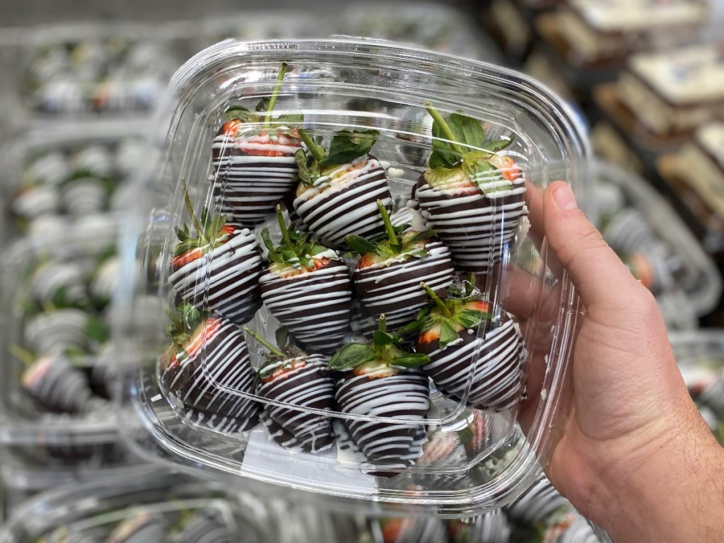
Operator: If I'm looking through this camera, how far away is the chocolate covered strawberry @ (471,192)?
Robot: Approximately 16.0 in
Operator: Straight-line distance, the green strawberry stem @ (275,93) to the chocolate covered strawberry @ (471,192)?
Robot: Approximately 3.9 in
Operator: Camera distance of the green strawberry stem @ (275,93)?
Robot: Approximately 17.0 in
